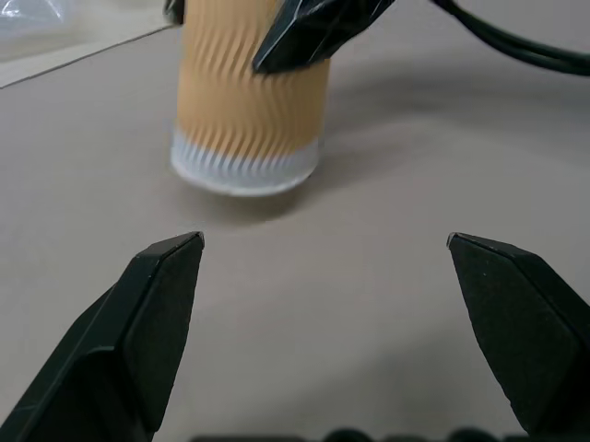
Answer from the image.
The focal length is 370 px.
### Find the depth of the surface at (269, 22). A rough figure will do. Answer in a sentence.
The surface at (269, 22) lies at roughly 13 centimetres from the camera.

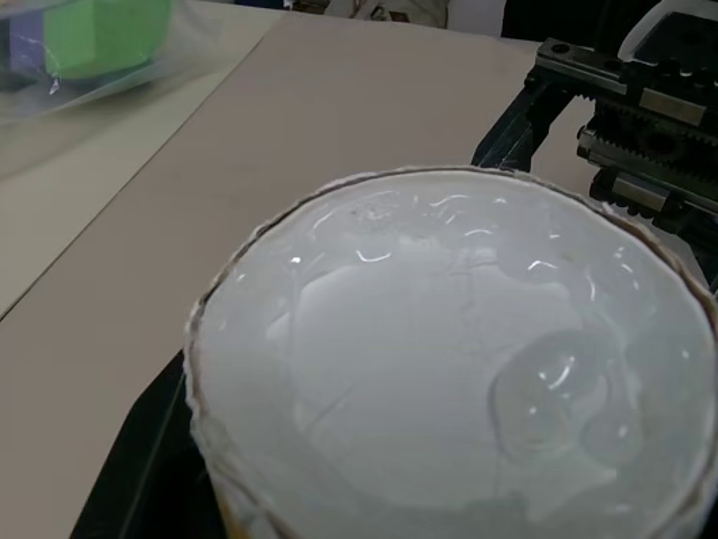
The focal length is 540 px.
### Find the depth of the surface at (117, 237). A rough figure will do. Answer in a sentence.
The surface at (117, 237) lies at roughly 32 centimetres from the camera.

